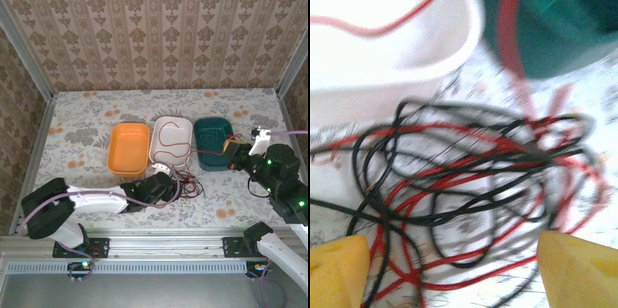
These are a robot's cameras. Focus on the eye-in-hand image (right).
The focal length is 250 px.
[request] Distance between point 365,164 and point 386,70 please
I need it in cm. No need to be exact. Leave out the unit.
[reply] 7
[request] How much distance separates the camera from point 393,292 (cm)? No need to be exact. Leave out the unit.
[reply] 14
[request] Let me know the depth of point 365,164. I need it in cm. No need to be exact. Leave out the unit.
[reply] 15
